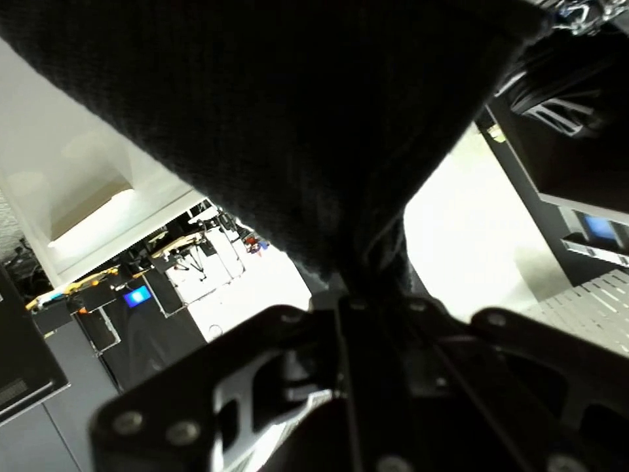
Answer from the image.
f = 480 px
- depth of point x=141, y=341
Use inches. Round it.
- Roughly 203 inches
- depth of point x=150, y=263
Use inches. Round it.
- Roughly 211 inches
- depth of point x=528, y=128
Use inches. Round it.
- Roughly 53 inches
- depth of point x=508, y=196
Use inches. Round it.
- Roughly 213 inches
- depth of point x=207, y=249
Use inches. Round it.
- Roughly 212 inches
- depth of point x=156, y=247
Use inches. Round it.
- Roughly 207 inches
